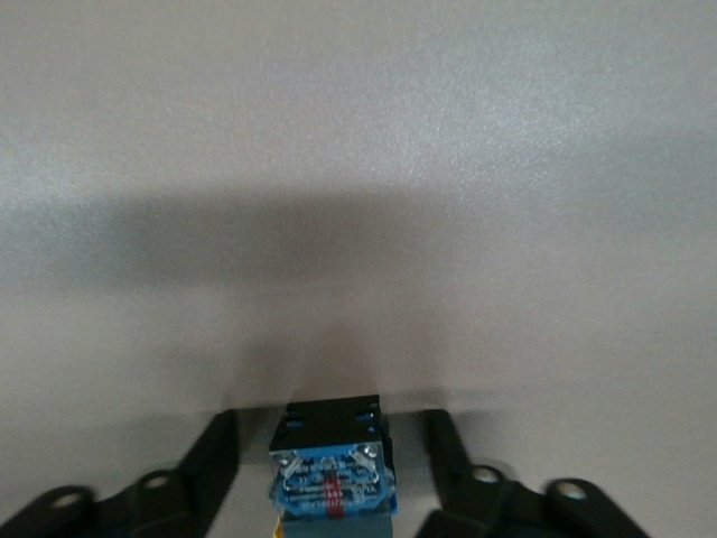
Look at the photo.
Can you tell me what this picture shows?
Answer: A small black and blue boxy object with a patch of red sits between two black gripper fingers, against a plain greyish surface.
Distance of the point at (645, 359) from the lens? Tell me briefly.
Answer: Roughly 13.9 cm from the viewpoint.
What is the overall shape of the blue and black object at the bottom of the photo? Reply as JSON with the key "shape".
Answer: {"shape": "boxy"}
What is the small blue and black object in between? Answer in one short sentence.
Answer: It is between the two black gripper fingers.
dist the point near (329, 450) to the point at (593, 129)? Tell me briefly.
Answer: Close to 11.9 cm.
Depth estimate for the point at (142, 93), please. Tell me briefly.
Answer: Roughly 12.6 cm.
